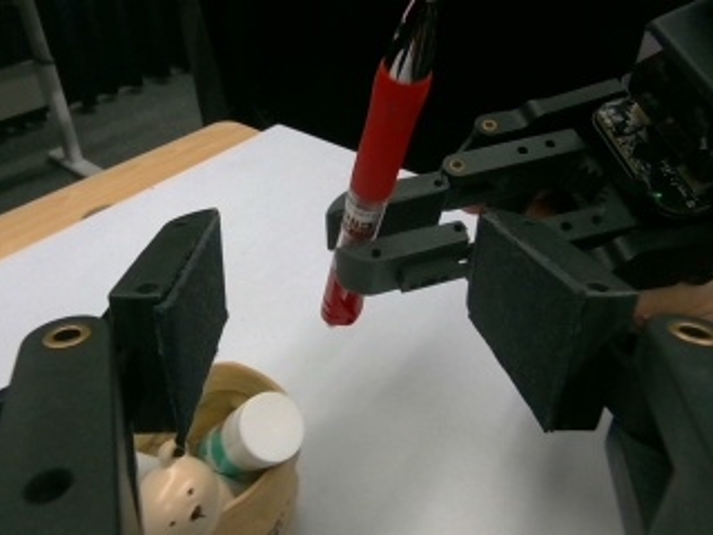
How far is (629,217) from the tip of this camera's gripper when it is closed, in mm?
97

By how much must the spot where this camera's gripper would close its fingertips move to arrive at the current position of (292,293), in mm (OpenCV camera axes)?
(-50, 18, 260)

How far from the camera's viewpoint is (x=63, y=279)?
1.180 ft

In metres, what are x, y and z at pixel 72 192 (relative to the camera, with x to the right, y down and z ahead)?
(-0.301, -0.079, 0.486)

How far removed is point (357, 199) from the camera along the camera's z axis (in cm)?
13.8

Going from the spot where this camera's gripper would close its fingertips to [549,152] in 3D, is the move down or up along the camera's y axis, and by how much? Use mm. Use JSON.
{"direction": "up", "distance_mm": 41}

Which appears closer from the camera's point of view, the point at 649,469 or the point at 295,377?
the point at 649,469

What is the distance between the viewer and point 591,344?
77mm

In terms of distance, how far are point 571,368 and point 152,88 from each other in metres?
2.614

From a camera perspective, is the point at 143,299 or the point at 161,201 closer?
the point at 143,299

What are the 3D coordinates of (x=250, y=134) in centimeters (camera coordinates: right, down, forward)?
(-13.7, -17.1, 61.5)

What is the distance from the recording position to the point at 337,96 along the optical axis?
1.174 meters

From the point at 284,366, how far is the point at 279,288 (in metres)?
0.076

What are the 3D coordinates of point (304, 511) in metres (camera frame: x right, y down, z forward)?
(-0.027, 0.126, 0.247)

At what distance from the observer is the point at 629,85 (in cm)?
17.7

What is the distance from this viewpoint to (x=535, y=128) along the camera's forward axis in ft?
0.582

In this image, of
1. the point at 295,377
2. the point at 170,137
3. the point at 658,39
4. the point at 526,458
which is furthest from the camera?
the point at 170,137

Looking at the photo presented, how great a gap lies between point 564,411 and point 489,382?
248 mm

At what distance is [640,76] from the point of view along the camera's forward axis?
0.172m

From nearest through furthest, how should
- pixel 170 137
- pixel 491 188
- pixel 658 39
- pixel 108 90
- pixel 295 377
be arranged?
pixel 658 39 < pixel 491 188 < pixel 295 377 < pixel 170 137 < pixel 108 90

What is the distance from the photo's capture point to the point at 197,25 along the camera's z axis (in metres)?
1.342

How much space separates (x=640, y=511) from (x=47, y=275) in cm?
41.0

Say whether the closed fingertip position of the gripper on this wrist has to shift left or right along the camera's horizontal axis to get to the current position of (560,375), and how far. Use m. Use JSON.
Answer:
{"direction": "right", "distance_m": 0.033}

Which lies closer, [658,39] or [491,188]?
[658,39]

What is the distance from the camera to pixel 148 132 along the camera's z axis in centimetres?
191.8

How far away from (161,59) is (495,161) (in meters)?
2.504

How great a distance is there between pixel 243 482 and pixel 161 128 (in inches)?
80.58
